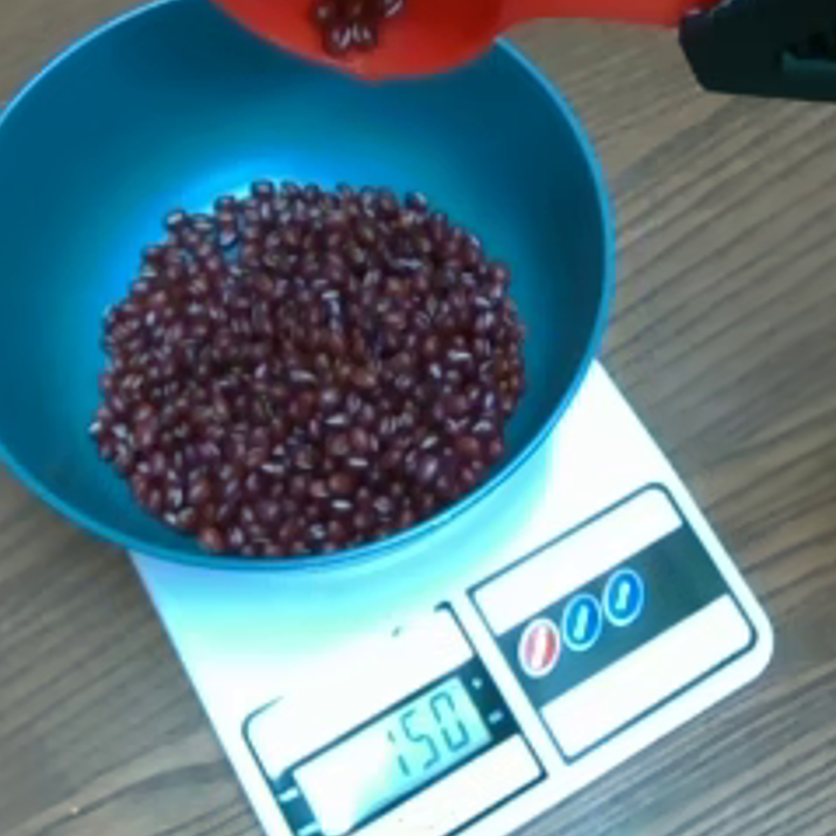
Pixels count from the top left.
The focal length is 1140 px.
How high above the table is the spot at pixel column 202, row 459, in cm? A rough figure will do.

5 centimeters

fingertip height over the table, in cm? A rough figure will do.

25 centimeters

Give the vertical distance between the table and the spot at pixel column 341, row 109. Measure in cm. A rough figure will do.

6 centimeters

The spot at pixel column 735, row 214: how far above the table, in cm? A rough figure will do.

0 centimeters

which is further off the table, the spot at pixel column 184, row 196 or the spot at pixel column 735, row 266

The spot at pixel column 184, row 196

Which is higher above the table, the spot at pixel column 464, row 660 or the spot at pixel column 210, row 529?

The spot at pixel column 210, row 529

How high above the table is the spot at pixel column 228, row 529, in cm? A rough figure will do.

6 centimeters

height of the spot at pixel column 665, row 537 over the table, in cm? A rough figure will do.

2 centimeters

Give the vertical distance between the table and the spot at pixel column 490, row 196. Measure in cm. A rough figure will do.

6 centimeters

